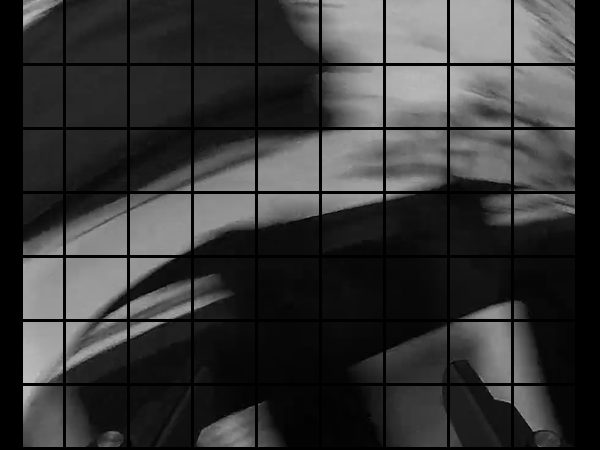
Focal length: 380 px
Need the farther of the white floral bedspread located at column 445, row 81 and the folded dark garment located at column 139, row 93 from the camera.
white floral bedspread
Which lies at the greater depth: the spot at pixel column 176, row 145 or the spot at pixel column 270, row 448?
spot at pixel column 176, row 145
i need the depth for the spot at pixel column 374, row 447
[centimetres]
16.2
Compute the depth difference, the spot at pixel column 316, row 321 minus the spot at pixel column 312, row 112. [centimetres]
-8.6
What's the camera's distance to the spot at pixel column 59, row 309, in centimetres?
23.6
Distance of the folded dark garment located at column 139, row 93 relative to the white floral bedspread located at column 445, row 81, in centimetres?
24.6
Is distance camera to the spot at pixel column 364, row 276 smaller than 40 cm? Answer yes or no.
Yes.
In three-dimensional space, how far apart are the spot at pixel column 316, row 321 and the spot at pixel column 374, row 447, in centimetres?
7.5
